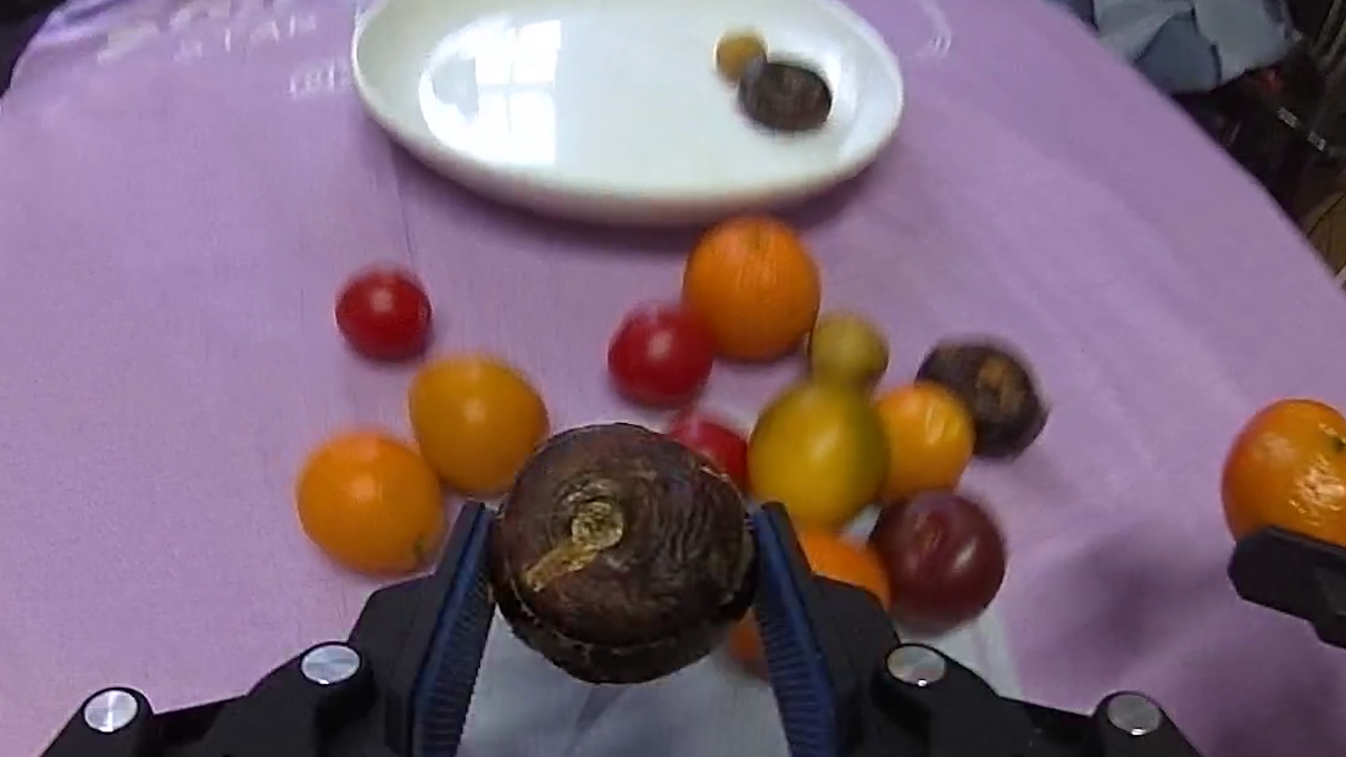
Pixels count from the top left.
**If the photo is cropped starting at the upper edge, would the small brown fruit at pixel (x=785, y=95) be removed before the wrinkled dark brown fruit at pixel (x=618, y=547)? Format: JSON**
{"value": "yes"}

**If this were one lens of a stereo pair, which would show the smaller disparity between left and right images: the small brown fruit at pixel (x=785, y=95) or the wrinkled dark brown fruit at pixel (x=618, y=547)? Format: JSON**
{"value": "the small brown fruit"}

